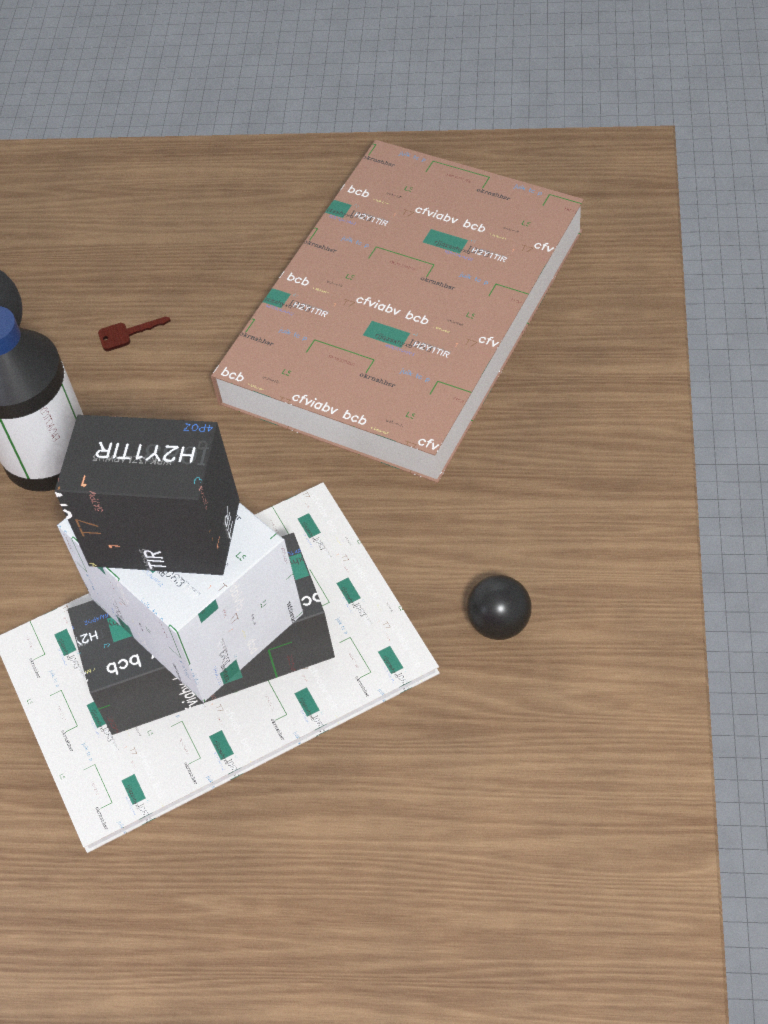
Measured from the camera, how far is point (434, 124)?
2.496 m

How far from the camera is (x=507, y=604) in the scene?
919mm

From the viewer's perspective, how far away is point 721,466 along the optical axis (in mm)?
2073

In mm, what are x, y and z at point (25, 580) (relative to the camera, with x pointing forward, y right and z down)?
(1003, -234, 45)

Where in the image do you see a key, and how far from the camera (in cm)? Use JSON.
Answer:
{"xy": [122, 333], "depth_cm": 111.2}

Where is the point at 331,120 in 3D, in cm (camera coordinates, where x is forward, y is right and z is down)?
(252.3, -8.6, -64.3)

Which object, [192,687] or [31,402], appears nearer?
[192,687]

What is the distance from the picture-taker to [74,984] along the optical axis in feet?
2.788

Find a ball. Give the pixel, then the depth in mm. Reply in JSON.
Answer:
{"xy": [499, 607], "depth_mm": 918}

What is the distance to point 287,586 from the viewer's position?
861mm

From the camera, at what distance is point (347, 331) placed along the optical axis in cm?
105.7

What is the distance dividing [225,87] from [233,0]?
9.01 inches

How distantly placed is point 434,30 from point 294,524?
183.4cm

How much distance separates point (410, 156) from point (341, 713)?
1.481 ft

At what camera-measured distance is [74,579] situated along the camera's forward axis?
3.281 feet

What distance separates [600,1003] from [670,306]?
49.5cm

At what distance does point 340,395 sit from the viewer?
3.366 ft

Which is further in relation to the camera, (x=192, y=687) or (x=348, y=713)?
(x=348, y=713)

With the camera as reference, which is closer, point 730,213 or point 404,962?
point 404,962
